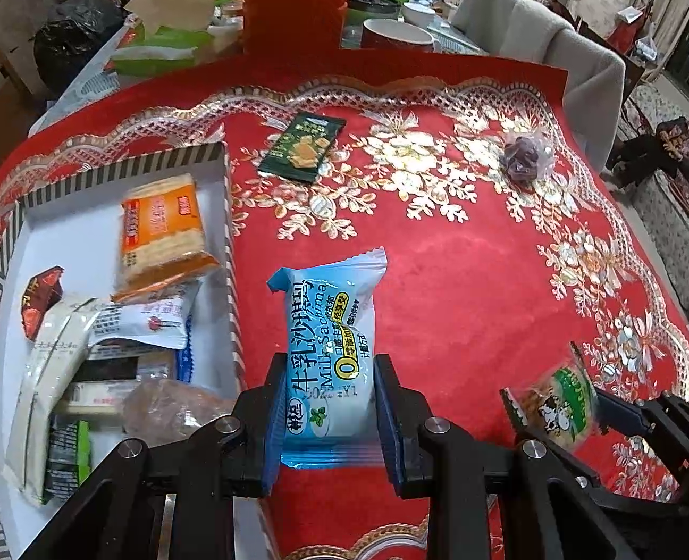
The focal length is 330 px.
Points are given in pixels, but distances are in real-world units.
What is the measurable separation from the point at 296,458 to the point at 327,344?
0.138 feet

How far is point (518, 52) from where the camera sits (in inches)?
18.59

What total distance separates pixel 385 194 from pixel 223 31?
294 mm

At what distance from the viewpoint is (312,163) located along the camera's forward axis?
27.1cm

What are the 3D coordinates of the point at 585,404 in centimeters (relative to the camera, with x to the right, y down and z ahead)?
(13.7, 6.8, 13.8)

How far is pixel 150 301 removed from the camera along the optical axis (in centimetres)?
16.0

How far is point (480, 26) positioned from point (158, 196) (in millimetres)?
792

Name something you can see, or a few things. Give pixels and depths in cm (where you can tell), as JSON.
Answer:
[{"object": "blue Sachima pack", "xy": [329, 333], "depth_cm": 11.1}, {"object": "shallow box", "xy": [223, 218]}, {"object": "dark green snack packet", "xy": [303, 145], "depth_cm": 27.7}]

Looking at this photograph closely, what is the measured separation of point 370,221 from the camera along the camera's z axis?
259 millimetres

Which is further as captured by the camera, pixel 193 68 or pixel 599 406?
pixel 193 68

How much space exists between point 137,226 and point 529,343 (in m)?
0.299

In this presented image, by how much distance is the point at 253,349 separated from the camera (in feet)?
0.654

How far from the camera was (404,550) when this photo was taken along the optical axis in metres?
0.150

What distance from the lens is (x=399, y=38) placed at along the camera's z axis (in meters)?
0.284

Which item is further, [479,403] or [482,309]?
[482,309]

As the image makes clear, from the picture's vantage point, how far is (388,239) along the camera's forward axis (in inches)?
9.97

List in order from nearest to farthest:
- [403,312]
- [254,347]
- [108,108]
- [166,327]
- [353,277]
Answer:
[353,277]
[166,327]
[254,347]
[403,312]
[108,108]

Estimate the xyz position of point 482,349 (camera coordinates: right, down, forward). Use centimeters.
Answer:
(10.1, 5.0, 22.1)
